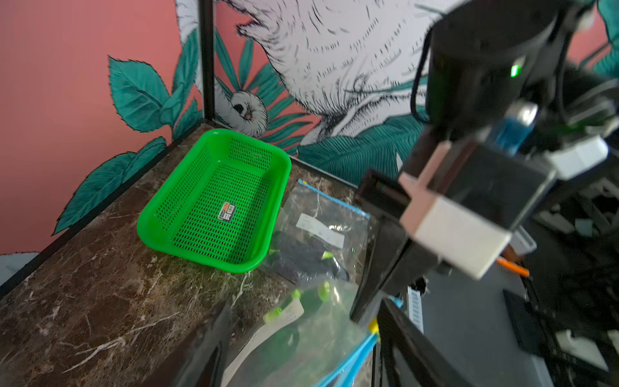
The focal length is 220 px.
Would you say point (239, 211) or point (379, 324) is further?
point (239, 211)

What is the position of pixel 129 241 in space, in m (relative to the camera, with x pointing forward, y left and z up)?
(0.494, 0.396, -0.116)

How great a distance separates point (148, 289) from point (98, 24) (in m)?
0.497

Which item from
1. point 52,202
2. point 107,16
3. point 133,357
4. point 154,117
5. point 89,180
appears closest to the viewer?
point 133,357

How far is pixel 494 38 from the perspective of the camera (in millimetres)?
110

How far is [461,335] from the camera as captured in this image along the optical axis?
0.576 m

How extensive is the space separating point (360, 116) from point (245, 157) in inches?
15.20

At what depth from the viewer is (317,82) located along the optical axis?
0.666 m

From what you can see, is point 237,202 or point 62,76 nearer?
point 62,76

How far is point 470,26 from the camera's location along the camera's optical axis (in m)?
0.116

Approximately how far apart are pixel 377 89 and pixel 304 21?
26.3 centimetres

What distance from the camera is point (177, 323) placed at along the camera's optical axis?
429mm

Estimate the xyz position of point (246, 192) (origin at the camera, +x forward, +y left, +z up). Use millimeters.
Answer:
(659, 173, -13)

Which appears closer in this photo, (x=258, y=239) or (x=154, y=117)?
(x=258, y=239)

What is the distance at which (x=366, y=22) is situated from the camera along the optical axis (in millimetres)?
534

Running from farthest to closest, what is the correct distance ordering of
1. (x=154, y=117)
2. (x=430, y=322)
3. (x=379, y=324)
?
(x=154, y=117)
(x=430, y=322)
(x=379, y=324)

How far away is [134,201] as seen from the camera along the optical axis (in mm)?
555

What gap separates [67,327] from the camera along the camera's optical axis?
1.256ft

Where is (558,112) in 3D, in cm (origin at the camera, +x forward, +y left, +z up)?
(14.7, -17.3, 4.8)

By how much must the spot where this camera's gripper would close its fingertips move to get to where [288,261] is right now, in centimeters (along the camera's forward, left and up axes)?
(42.8, 3.7, -11.7)

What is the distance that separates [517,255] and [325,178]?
2.424 feet

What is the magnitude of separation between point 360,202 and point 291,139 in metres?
0.694

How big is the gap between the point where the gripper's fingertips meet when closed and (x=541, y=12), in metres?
0.176

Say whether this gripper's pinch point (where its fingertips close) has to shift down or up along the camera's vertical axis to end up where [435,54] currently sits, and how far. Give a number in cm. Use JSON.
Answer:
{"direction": "up", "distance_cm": 12.0}

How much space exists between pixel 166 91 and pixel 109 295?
50.6 centimetres

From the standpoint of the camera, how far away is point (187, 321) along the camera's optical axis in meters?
0.435

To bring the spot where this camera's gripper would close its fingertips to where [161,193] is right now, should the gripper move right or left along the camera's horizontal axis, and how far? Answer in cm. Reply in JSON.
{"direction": "left", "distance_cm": 31.5}
